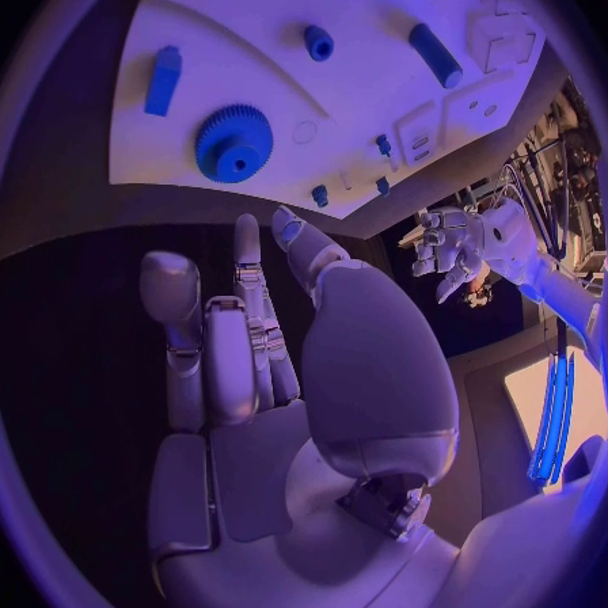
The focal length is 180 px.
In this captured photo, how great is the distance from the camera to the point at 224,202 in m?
0.188

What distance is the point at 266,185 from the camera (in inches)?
7.10

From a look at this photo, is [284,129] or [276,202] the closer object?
[284,129]

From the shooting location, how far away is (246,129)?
9.5cm

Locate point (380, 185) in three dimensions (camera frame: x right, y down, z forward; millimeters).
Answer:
(125, -154, 256)

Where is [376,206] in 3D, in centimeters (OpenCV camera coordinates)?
(17.4, -18.6, 39.3)

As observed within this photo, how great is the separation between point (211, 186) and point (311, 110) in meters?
0.104

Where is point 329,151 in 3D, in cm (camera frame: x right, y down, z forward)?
(2.7, -12.8, 16.5)

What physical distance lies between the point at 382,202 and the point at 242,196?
329 millimetres

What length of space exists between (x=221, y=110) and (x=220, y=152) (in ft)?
0.076

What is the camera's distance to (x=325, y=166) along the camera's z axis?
187 millimetres

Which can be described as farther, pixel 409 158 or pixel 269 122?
pixel 409 158

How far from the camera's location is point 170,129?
0.076 meters

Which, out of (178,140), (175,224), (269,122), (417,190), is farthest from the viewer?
(417,190)

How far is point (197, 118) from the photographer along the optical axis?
0.081 m

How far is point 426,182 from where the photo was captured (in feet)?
1.069

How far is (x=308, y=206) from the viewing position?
0.267 metres

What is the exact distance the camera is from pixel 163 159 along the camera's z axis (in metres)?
0.092

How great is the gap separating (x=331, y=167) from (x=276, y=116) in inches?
4.09

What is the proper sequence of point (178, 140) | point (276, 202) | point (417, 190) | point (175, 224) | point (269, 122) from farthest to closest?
point (417, 190) > point (276, 202) > point (175, 224) > point (269, 122) > point (178, 140)

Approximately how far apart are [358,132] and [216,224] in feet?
0.630

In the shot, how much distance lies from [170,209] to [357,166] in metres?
0.226

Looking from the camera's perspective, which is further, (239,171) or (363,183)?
(363,183)
